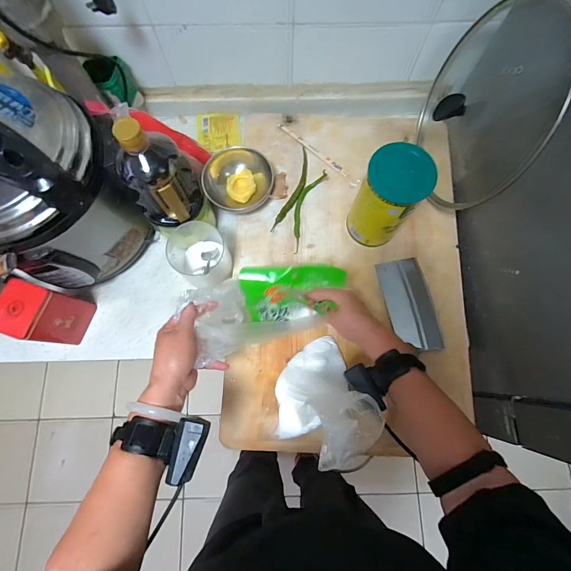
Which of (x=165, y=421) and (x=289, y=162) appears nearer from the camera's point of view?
(x=165, y=421)

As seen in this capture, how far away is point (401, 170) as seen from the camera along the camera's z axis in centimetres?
47.2

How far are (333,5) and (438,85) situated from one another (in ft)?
0.824

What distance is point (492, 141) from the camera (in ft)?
1.681

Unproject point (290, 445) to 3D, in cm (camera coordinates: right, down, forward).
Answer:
(0.8, 27.8, 54.8)

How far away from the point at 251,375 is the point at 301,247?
0.875 feet

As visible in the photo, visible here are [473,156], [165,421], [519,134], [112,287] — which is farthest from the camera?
[112,287]

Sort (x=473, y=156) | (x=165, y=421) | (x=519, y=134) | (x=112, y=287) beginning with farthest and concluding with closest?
(x=112, y=287), (x=473, y=156), (x=519, y=134), (x=165, y=421)

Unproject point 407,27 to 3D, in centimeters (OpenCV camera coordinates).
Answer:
(22.5, -47.6, 58.4)

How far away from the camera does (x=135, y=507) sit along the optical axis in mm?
333

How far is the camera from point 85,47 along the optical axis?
22.97 inches

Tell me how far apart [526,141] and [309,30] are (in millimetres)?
421

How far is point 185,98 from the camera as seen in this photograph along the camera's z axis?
69.6 cm

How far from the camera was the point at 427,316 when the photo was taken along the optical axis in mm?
600

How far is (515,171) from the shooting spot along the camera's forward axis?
1.480 ft

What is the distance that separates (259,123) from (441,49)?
381 millimetres

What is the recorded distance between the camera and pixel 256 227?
2.102 feet

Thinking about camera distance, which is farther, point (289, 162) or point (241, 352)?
point (289, 162)

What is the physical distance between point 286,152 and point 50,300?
1.728ft

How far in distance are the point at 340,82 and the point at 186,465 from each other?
750 millimetres

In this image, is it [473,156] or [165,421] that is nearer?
[165,421]

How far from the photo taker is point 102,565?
0.300 m

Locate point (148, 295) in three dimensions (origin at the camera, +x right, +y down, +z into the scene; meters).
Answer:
(-0.280, 0.021, 0.650)
